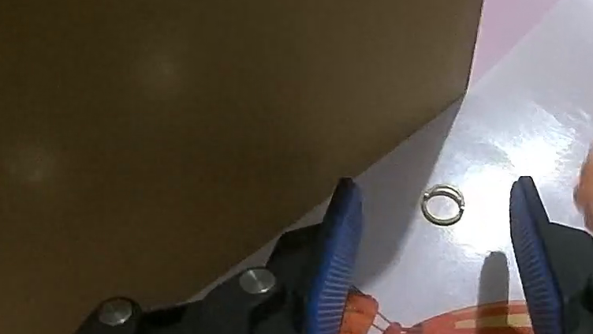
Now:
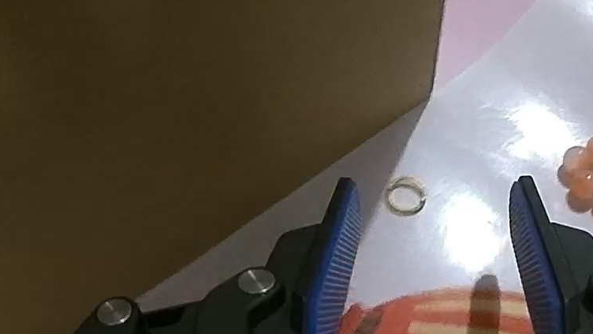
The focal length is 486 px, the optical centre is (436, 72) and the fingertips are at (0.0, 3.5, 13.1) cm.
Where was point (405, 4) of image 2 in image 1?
out of view
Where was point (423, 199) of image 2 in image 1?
[462, 208]
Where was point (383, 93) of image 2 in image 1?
[417, 90]
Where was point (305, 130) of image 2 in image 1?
[333, 130]
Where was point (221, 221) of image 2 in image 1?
[245, 233]
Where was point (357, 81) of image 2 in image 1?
[388, 77]
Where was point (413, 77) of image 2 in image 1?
[448, 73]
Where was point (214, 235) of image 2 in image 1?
[238, 247]
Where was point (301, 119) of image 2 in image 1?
[334, 123]
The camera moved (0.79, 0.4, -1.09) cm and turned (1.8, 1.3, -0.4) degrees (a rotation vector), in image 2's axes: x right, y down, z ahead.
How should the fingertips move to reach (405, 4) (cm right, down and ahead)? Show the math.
In image 1: out of view, so can't triangulate
Estimated depth ≈ 13.6 cm
Right of the camera = (x - centre x) × depth / focal length = (405 - 436) × 13.6 / 486 = -0.9 cm
Down from the camera = (y - centre y) × depth / focal length = (4 - 72) × 13.6 / 486 = -1.9 cm
Offset = (right, down, depth) - fingertips = (-0.9, -1.9, 13.6) - (0.0, 3.5, 13.1) = (-0.9, -5.4, 0.5) cm
Between the fingers? no
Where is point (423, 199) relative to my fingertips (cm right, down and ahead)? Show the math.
In image 1: (462, 208)
Lens distortion: small
With the camera's turn undone = (462, 208) rotated by (-1.8, -1.3, 0.4) degrees = (450, 225)
Shift in x = 450 - 423 = 27 px
Pixels from centre = 450 - 436 = 14 px
Depth = (focal length × move right - pixels from centre × move ahead) / shift = (486 × 0.79 - 14 × (-1.09)) / 27 = (383.94 - (-15.26)) / 27 = 399.2 / 27 = 14.8 cm
Right of the camera = (x - centre x) × depth / focal length = (423 - 436) × 14.8 / 486 = -0.4 cm
Down from the camera = (y - centre y) × depth / focal length = (199 - 72) × 14.8 / 486 = 3.9 cm
Offset = (right, down, depth) - fingertips = (-0.4, 3.9, 14.8) - (0.0, 3.5, 13.1) = (-0.4, 0.4, 1.7) cm
Between the fingers? no
